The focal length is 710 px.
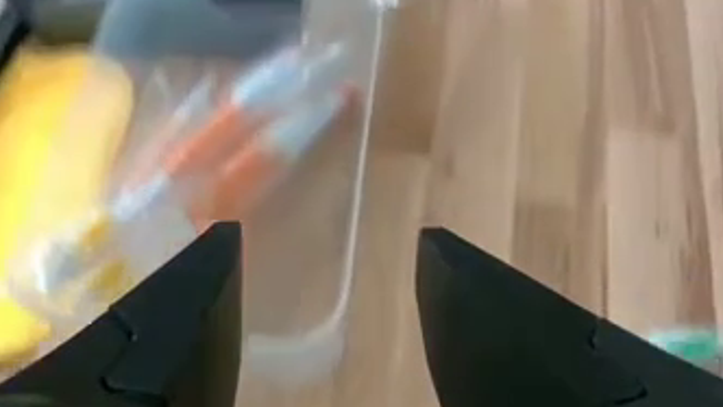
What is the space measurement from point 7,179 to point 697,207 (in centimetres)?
36.1

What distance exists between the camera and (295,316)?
1.120ft

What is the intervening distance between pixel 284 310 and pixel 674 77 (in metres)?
0.24

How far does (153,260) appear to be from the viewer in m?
0.31

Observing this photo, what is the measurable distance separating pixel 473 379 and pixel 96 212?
227mm

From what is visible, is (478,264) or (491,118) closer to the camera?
(478,264)

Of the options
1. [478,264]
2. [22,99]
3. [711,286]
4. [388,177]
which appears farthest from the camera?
[22,99]

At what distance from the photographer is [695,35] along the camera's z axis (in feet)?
1.36

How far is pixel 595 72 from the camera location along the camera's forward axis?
15.92 inches

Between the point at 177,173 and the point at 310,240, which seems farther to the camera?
the point at 310,240

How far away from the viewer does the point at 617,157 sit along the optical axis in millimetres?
377

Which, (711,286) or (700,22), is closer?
(711,286)

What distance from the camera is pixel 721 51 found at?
16.01 inches

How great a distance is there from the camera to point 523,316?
0.262 ft

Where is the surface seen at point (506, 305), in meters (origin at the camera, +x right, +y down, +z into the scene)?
(0.016, 0.011, 0.082)

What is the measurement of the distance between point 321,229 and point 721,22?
10.13 inches

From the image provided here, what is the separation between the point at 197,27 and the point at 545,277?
0.23 meters

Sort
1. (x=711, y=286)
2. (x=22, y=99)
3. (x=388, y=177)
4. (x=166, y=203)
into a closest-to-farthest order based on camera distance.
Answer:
(x=166, y=203)
(x=711, y=286)
(x=388, y=177)
(x=22, y=99)

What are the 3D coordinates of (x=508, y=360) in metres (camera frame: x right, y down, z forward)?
(0.015, 0.017, 0.080)

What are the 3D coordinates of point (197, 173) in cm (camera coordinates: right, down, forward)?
(-7.6, -1.4, 31.9)

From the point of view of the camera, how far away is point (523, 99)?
39.9cm

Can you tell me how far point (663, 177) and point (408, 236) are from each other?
0.13 metres

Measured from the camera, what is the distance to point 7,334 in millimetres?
338
